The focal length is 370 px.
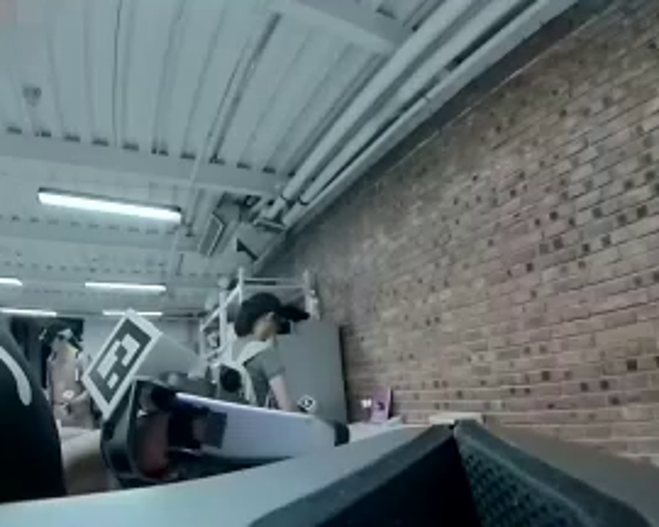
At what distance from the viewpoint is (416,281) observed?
2.13 metres

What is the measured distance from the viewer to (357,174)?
2872mm

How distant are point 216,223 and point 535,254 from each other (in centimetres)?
328.2

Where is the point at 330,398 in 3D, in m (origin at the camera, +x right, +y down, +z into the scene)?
(-0.020, 0.972, 2.660)

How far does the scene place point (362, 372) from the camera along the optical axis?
262.5 cm

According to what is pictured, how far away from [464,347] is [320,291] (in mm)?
1744

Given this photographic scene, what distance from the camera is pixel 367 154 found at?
2424 millimetres

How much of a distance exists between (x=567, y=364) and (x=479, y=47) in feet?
5.08

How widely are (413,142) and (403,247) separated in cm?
67.8

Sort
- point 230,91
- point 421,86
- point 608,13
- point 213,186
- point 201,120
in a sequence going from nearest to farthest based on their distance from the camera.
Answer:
point 608,13, point 421,86, point 230,91, point 201,120, point 213,186

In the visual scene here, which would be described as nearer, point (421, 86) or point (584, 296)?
point (584, 296)

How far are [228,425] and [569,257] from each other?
4.693 feet

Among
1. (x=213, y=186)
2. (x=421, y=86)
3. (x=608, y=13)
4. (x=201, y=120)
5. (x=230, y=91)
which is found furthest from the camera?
(x=213, y=186)

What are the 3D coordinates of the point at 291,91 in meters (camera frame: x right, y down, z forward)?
(-0.303, -1.163, 2.465)

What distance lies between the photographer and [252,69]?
2.27 meters

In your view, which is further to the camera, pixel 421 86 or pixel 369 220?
pixel 369 220

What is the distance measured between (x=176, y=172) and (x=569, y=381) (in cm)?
322.4

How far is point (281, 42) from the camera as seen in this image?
2058 millimetres

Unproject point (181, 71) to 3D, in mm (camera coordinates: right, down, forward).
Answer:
(-1002, -1186, 2273)

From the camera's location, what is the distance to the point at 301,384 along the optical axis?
102.17 inches

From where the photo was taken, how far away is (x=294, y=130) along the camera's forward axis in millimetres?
2900

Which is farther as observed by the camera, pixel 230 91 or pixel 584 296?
pixel 230 91

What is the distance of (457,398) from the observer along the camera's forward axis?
1.77m
